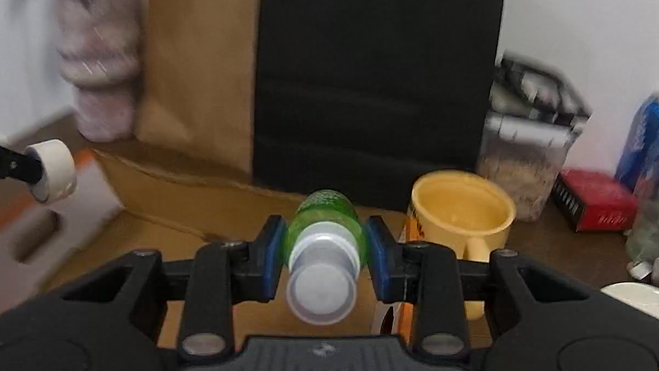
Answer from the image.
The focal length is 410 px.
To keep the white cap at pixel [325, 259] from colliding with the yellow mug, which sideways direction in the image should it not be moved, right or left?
Right.
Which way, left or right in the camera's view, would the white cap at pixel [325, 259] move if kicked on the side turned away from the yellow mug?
Right.
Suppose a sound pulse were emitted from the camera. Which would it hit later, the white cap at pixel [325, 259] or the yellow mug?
The yellow mug.
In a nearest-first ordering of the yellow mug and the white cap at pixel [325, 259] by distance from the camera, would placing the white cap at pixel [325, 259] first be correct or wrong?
Correct.
